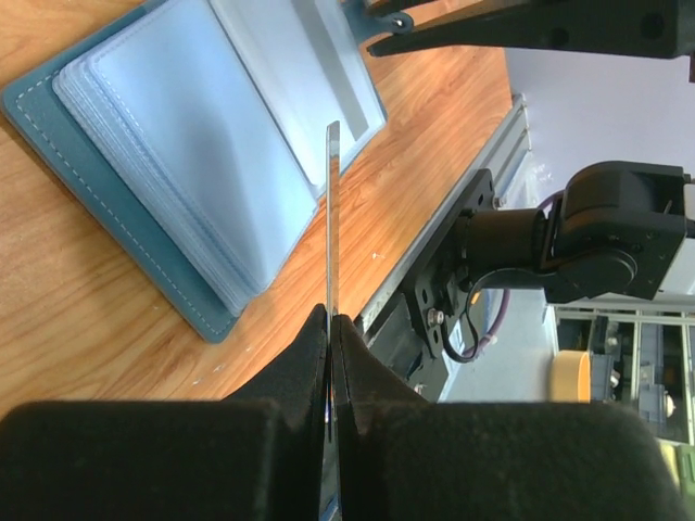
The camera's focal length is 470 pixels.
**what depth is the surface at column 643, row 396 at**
Looks like 3481 millimeters.

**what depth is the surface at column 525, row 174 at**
Looks like 590 millimeters.

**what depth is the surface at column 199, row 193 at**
Looks like 155 millimeters.

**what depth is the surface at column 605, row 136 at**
Looks like 582 millimeters.

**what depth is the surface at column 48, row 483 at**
Looks like 30 millimeters.

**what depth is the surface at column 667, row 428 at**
Looks like 3313 millimeters.

